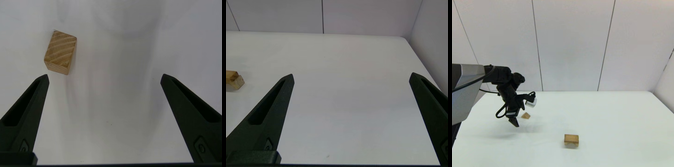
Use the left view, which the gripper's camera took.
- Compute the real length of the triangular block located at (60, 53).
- ~5 cm
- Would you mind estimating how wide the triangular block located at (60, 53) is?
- ~3 cm
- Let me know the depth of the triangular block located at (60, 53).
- ~16 cm
